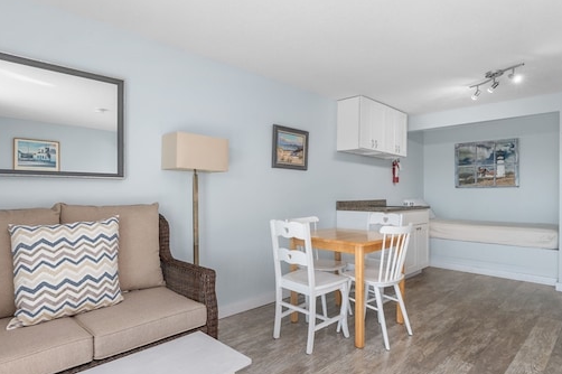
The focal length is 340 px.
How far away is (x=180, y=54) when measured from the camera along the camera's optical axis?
2.80 metres

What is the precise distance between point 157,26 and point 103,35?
1.23 feet

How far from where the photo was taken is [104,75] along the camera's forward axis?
234cm

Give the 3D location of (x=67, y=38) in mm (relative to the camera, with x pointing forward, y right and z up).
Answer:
(2202, -1401, 967)

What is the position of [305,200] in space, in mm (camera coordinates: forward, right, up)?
(3884, 268, -169)

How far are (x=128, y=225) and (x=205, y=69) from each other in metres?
1.57

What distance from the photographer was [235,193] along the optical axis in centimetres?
313

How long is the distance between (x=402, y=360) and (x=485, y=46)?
247cm

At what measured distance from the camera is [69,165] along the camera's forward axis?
2.14 m

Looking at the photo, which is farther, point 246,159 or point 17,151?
point 246,159

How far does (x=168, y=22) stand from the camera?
7.84 feet

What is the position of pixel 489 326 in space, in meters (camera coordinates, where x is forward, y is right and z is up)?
(2.88, 1.77, -1.19)

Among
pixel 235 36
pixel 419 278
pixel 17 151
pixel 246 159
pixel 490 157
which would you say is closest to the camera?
pixel 17 151

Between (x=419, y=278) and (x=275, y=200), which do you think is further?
(x=419, y=278)

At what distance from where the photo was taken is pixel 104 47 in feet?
7.78

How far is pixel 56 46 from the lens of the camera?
215cm

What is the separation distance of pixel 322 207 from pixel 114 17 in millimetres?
2828

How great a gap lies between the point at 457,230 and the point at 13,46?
5.44 meters

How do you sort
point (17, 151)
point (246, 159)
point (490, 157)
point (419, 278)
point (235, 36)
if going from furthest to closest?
point (490, 157) > point (419, 278) > point (246, 159) > point (235, 36) > point (17, 151)

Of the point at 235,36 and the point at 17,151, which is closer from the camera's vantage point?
the point at 17,151

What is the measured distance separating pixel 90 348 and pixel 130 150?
1.44 meters

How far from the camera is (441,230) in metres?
5.25

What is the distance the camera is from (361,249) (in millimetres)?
2486
